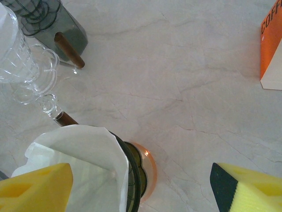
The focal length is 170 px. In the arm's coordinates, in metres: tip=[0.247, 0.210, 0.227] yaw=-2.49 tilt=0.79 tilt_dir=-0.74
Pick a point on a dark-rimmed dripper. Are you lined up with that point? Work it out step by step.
Dark-rimmed dripper: at (137, 176)
Where the gripper would land if it went straight down: (163, 166)
Error right in the picture ≈ -0.013 m
Error up in the picture ≈ -0.006 m
Picture right, in the arm's axes = (cos(yaw), sin(yaw)) = (cos(-2.49), sin(-2.49)) = (-0.795, -0.606)
Picture up, in the arm's axes = (-sin(yaw), cos(yaw)) = (0.606, -0.795)
Move = error right × picture right + error up × picture up = -0.013 × (-0.795, -0.606) + (-0.006) × (0.606, -0.795) = (0.007, 0.013) m
Target = tip + move = (0.247, 0.210) + (0.007, 0.013) = (0.254, 0.223) m
Distance to move = √(0.007² + 0.013²) = 0.015 m
Lined up (within 0.02 m)? 0.015 < 0.02, so yes
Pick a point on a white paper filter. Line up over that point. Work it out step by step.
White paper filter: at (75, 161)
Where the gripper would land if it went straight down: (163, 166)
Error right in the picture ≈ -0.082 m
Error up in the picture ≈ 0.007 m
Picture right, in the arm's axes = (cos(yaw), sin(yaw)) = (cos(-2.49), sin(-2.49)) = (-0.795, -0.606)
Picture up, in the arm's axes = (-sin(yaw), cos(yaw)) = (0.606, -0.795)
Move = error right × picture right + error up × picture up = -0.082 × (-0.795, -0.606) + 0.007 × (0.606, -0.795) = (0.069, 0.044) m
Target = tip + move = (0.247, 0.210) + (0.069, 0.044) = (0.316, 0.254) m
Distance to move = √(0.069² + 0.044²) = 0.082 m
Already lined up (within 0.02 m)? 0.082 ≥ 0.02, so no
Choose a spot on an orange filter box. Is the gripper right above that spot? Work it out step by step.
Orange filter box: at (271, 44)
Where the gripper would land if it went straight down: (163, 166)
Error right in the picture ≈ 0.177 m
Error up in the picture ≈ 0.177 m
Picture right, in the arm's axes = (cos(yaw), sin(yaw)) = (cos(-2.49), sin(-2.49)) = (-0.795, -0.606)
Picture up, in the arm's axes = (-sin(yaw), cos(yaw)) = (0.606, -0.795)
Move = error right × picture right + error up × picture up = 0.177 × (-0.795, -0.606) + 0.177 × (0.606, -0.795) = (-0.033, -0.248) m
Target = tip + move = (0.247, 0.210) + (-0.033, -0.248) = (0.214, -0.038) m
Distance to move = √((-0.033)² + (-0.248)²) = 0.250 m
Lined up (within 0.02 m)? 0.250 ≥ 0.02, so no
